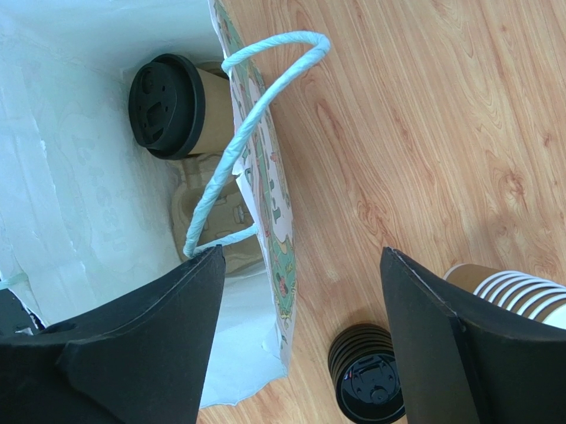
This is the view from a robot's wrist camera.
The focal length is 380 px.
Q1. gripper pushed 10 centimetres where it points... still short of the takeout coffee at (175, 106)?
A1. Yes.

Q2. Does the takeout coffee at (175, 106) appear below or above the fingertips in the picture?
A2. Above.

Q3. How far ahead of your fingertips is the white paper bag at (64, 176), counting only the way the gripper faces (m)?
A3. Approx. 0.081 metres.

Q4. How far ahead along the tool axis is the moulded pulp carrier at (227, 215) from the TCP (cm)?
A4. Approx. 18.8 centimetres.

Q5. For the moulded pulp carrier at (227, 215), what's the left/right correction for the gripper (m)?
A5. 0.086 metres left.

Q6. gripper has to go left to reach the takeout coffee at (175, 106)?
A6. Yes.

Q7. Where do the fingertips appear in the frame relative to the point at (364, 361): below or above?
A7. Above.

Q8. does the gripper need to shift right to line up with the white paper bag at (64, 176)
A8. No.

